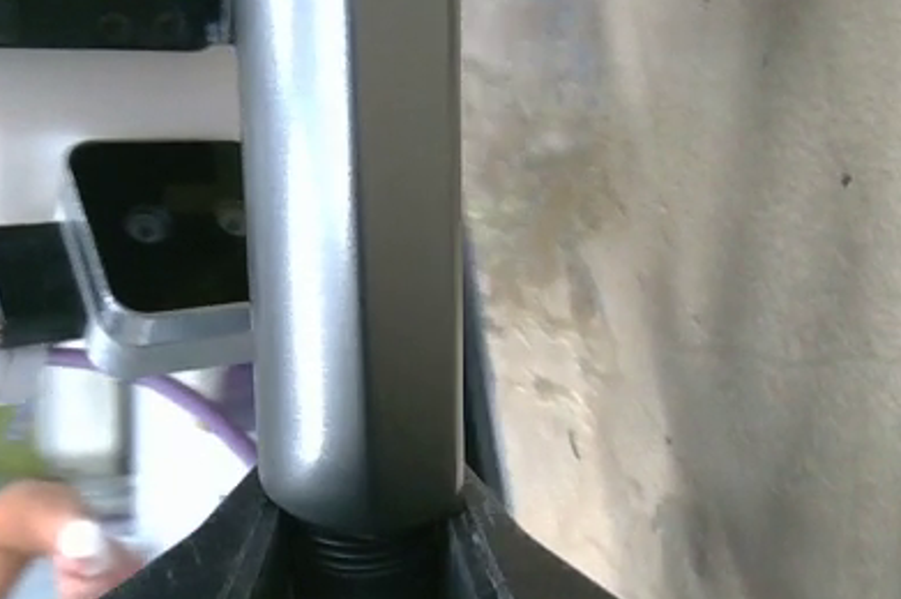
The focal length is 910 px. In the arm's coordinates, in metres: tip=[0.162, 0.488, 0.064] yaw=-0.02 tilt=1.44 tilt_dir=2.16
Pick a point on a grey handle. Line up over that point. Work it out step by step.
Grey handle: at (344, 143)
Going straight down, the gripper lands at: (649, 467)
Offset right in the picture ≈ 0.052 m (measured in the arm's xy plane; from this camera angle, the point appears left of the landing spot)
Offset up in the picture ≈ 0.038 m
Picture right, in the arm's axes = (cos(yaw), sin(yaw)) = (cos(-0.02), sin(-0.02)) = (1.000, -0.020)
Picture up, in the arm's axes = (-sin(yaw), cos(yaw)) = (0.020, 1.000)
Move = offset right · picture right + offset up · picture up = 0.052 · (1.000, -0.020) + 0.038 · (0.020, 1.000) = (0.053, 0.037) m
Goal = tip + move = (0.162, 0.488) + (0.053, 0.037) = (0.215, 0.525) m
Length of the move = √(0.053² + 0.037²) = 0.065 m
Already lined up (within 0.02 m)? 0.065 ≥ 0.02, so no
